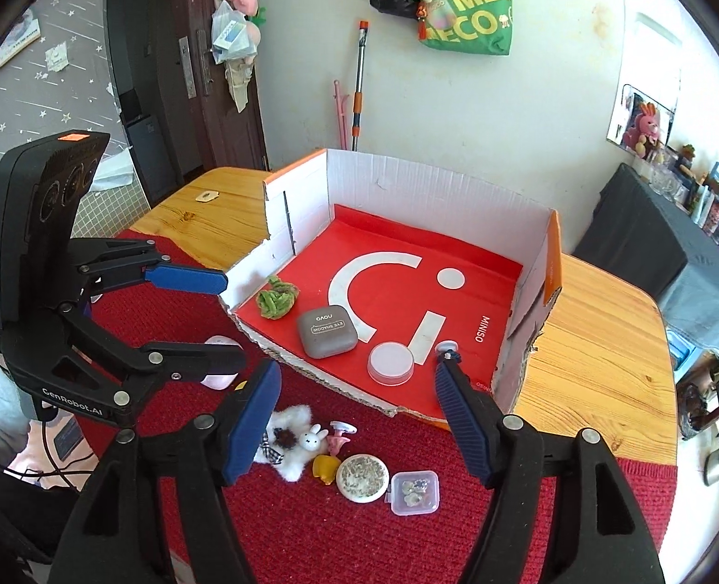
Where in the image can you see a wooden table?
(602, 355)

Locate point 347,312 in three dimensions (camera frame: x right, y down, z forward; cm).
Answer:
(-1.2, 2.1, 29.5)

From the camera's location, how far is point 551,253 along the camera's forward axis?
0.204 m

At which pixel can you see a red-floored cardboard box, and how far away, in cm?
[428, 197], 31.7 cm

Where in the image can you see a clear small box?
(413,495)

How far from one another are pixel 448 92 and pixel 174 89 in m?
2.376

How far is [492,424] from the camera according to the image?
2.95 inches

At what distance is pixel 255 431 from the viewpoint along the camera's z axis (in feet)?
0.274

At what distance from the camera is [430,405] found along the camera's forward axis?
0.721 feet

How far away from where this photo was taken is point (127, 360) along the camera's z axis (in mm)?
94

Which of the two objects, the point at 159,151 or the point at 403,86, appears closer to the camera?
the point at 403,86

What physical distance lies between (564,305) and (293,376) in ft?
1.088

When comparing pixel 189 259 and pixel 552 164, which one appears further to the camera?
pixel 552 164

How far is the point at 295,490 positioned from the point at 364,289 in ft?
0.701

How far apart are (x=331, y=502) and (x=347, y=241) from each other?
300mm

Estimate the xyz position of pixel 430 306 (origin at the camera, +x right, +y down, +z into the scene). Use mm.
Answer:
(75, 16, 300)

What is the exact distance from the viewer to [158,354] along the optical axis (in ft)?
0.350

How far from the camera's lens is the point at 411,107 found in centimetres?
106.8

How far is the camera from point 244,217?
0.440 meters

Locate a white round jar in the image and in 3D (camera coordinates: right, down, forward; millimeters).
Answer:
(389,363), at (26, 61, 239)

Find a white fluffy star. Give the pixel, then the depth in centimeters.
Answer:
(288, 442), 19.6 centimeters

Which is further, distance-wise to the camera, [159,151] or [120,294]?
[159,151]

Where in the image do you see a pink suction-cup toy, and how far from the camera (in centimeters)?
(338, 436), 19.6 centimeters
